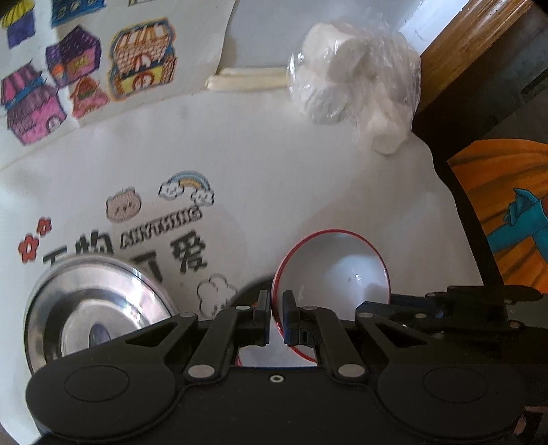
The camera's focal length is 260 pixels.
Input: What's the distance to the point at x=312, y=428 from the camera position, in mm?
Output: Estimated at 41mm.
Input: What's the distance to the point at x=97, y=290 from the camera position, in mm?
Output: Estimated at 180mm.
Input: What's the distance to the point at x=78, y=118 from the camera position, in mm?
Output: Estimated at 219mm.
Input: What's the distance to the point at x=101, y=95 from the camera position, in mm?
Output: Estimated at 215mm.
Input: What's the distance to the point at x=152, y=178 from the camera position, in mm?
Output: Estimated at 245mm.
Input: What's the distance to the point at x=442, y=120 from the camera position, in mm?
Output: Estimated at 436mm.
